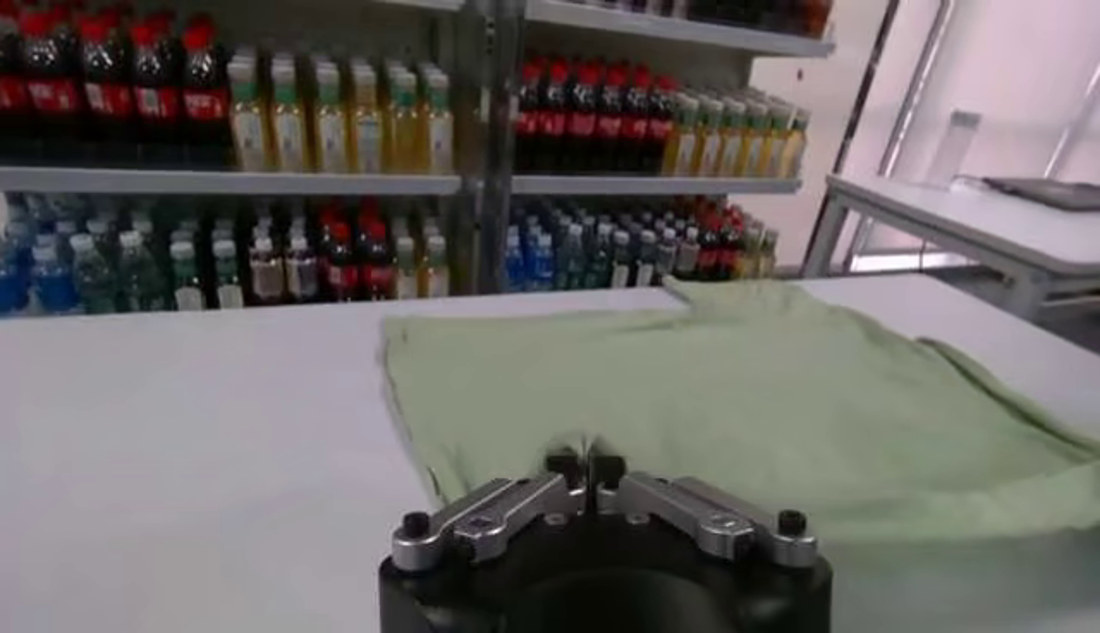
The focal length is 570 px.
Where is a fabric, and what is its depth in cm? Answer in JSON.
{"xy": [758, 393], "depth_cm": 50.7}
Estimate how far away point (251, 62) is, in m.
1.027
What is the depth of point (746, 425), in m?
0.459
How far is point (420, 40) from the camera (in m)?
1.331
